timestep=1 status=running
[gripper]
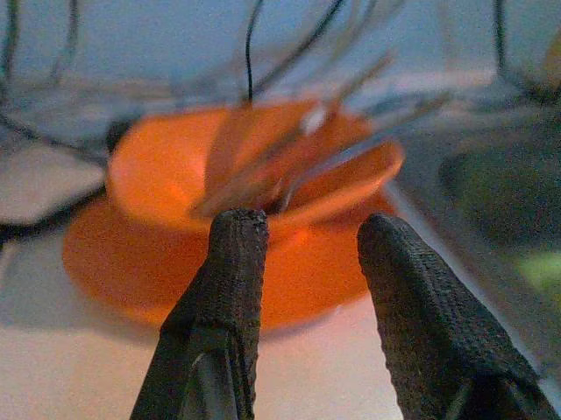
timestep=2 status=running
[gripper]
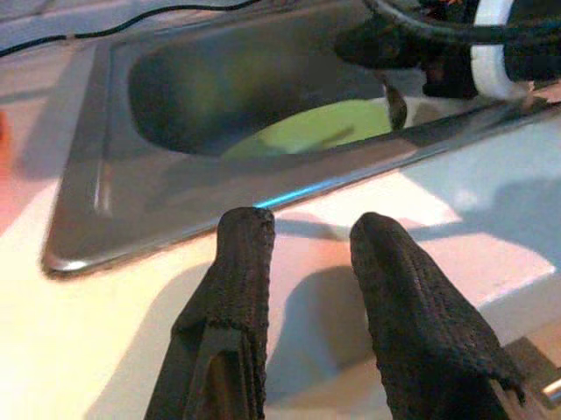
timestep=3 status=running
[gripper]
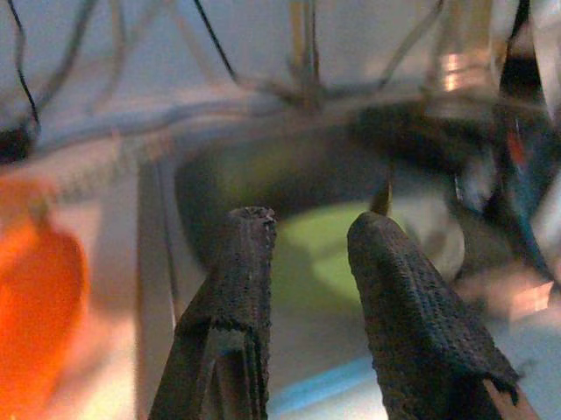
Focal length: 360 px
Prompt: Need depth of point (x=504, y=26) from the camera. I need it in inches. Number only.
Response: 21.7

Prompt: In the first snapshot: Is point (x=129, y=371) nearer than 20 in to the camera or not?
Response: yes

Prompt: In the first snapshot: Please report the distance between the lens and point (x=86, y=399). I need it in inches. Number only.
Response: 6.6

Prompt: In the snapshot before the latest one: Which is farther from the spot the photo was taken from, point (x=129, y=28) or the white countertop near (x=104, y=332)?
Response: point (x=129, y=28)

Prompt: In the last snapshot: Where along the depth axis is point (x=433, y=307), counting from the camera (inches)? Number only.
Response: 2.5

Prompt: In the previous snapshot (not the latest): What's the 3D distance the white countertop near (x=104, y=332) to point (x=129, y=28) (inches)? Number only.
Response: 19.1

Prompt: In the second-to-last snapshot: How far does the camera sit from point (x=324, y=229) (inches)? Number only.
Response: 5.0

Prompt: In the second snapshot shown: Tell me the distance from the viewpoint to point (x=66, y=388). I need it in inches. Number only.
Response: 3.7

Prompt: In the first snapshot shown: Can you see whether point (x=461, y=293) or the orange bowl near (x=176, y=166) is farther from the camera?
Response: orange bowl near (x=176, y=166)

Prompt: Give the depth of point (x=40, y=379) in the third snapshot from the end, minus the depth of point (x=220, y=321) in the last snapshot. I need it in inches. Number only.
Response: 4.6

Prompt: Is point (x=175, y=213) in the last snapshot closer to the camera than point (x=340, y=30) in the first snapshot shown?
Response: yes

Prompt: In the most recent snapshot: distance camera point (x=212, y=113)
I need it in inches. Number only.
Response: 21.1

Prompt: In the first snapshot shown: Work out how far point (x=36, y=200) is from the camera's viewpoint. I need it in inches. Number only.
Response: 12.4

